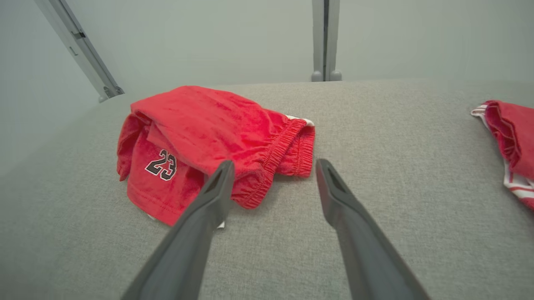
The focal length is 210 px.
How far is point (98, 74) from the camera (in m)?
0.92
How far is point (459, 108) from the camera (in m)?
0.29
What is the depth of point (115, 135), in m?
0.38
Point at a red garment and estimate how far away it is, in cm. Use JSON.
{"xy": [195, 126], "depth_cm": 20.6}
